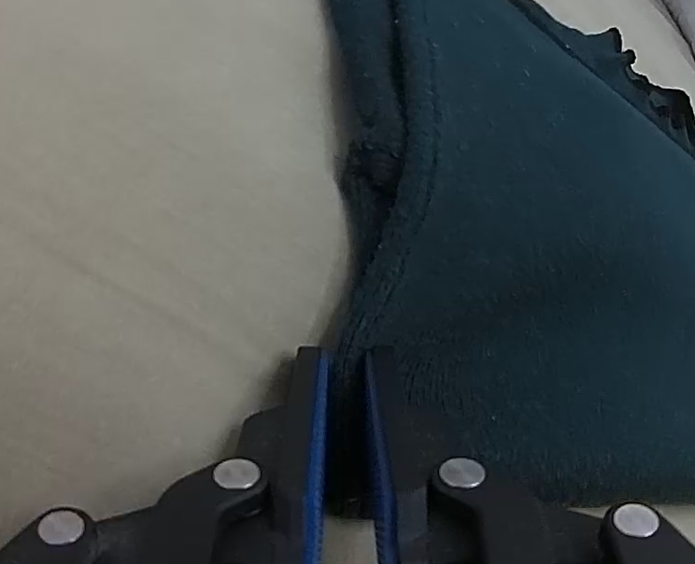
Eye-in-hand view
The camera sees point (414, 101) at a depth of 16.1 centimeters.
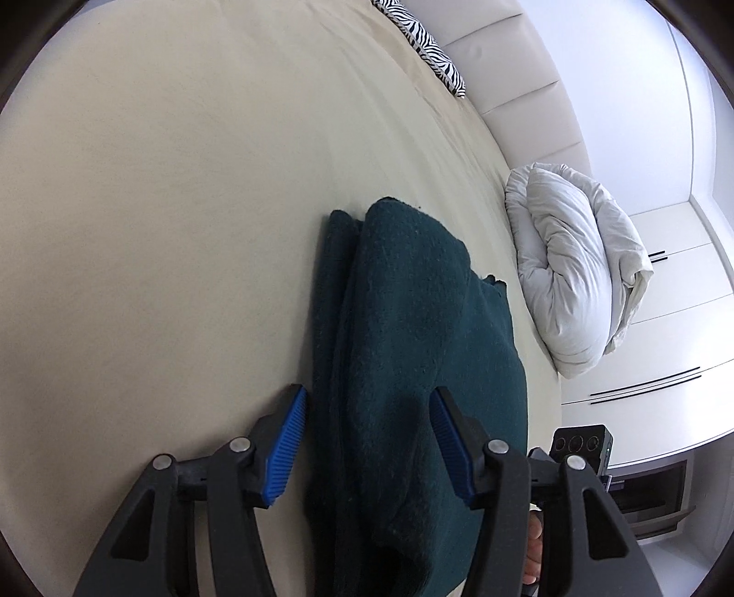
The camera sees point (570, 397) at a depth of 146.8 centimeters.
